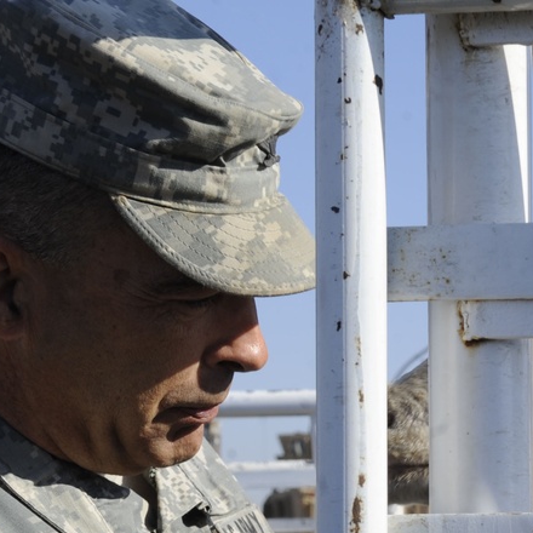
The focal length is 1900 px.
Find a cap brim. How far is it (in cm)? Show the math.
Location: (229, 246)
Opposite edges: (118, 210), (314, 263)
Size in the image = √((314 - 118)² + (263 - 210)²) = 203 px
Real size ≈ 12.0 cm
Depth = focal length × real size / size in the image = 1900 × 12.0 / 203 = 112.3 cm
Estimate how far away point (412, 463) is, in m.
1.459
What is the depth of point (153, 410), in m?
1.144
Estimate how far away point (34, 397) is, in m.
1.156
